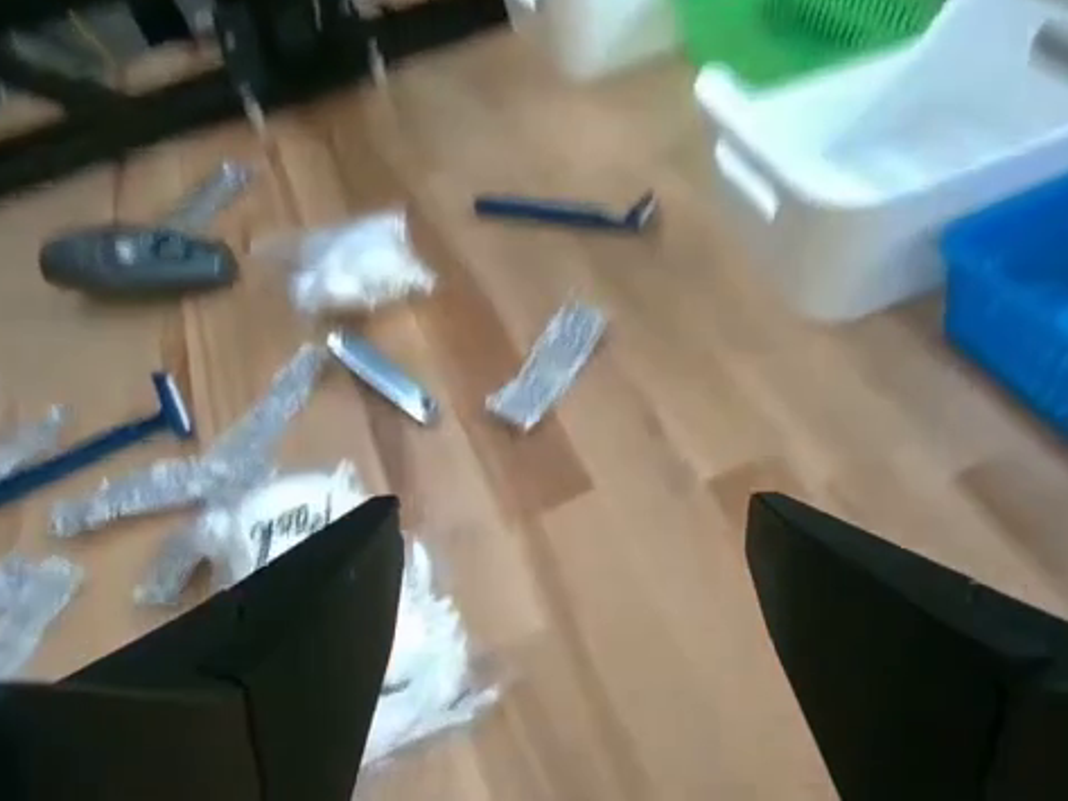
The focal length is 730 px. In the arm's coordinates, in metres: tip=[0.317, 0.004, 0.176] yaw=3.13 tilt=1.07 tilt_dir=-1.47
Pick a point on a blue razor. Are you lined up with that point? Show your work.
Blue razor: pixel (104, 443)
Where the gripper would land if it went straight down: (660, 791)
Error right in the picture ≈ -0.275 m
Error up in the picture ≈ 0.175 m
Picture right, in the arm's axes = (cos(yaw), sin(yaw)) = (cos(3.13), sin(3.13)) = (-1.000, 0.012)
Picture up, in the arm's axes = (-sin(yaw), cos(yaw)) = (-0.012, -1.000)
Move = error right · picture right + error up · picture up = -0.275 · (-1.000, 0.012) + 0.175 · (-0.012, -1.000) = (0.273, -0.178) m
Target = tip + move = (0.317, 0.004) + (0.273, -0.178) = (0.590, -0.174) m
Length of the move = √(0.273² + (-0.178)²) = 0.326 m
Lined up (within 0.02 m)? 0.326 ≥ 0.02, so no
